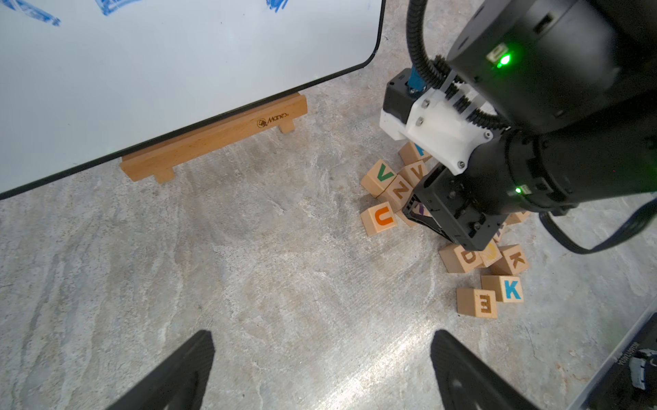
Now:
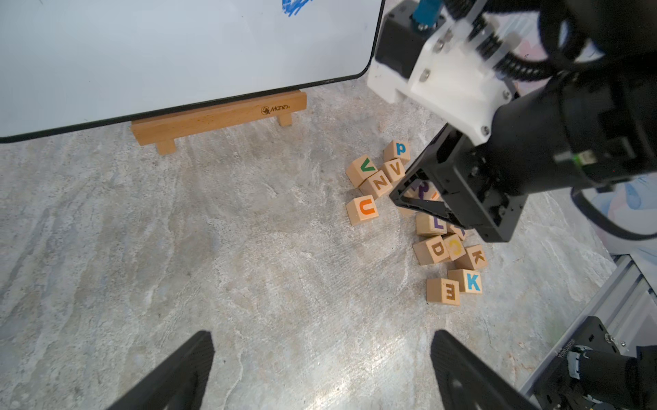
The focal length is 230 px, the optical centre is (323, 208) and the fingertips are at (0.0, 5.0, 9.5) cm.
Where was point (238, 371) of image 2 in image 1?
[258, 404]
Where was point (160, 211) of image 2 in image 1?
[166, 244]
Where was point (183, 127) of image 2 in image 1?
[176, 156]
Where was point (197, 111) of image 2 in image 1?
[189, 136]
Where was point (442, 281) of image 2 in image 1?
[475, 292]
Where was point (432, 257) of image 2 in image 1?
[462, 265]
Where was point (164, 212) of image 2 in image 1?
[169, 244]
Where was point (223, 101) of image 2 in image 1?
[216, 120]
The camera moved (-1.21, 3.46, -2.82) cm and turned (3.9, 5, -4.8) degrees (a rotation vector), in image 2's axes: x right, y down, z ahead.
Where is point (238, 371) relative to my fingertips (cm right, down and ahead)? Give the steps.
Match in image 1: (258, 404)
Lens distortion: small
With the camera's turn undone = (258, 404) rotated by (-3.9, -5, 4.8) degrees = (212, 432)
Disparity in y = 432 − 371 = 61 px
Pixels from centre = 432 − 208 = 224 px
Depth = (focal length × move down − pixels from centre × move ahead) / disparity = (230 × 3.46 − 224 × (-2.82)) / 61 = (795.8 − (-631.68)) / 61 = 1427.48 / 61 = 23.4 cm
Right of the camera ≈ -8.7 cm
Down from the camera ≈ 15.5 cm
From the fingertips = (right, down, depth) − fingertips = (-8.7, 15.5, 23.4) − (0.0, 5.0, 9.5) = (-8.7, 10.5, 13.9) cm
Would closing now pinch that exact spot? no
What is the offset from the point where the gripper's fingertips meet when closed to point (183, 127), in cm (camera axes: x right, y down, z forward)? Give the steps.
Match in image 1: (176, 156)
Lens distortion: small
With the camera's turn undone = (176, 156) rotated by (-3.9, -5, 4.8) degrees = (153, 156)
Disparity in x = 153 − 183 = -30 px
Pixels from centre = 153 − 323 = -170 px
Depth = (focal length × move right − pixels from centre × move ahead) / disparity = (230 × (-1.21) − (-170) × (-2.82)) / (-30) = (-278.3 − 479.4) / (-30) = -757.7 / (-30) = 25.3 cm
Right of the camera ≈ -15.4 cm
Down from the camera ≈ -8.4 cm
From the fingertips = (right, down, depth) − fingertips = (-15.4, -8.4, 25.3) − (0.0, 5.0, 9.5) = (-15.4, -13.4, 15.8) cm
Would closing now pinch that exact spot? no
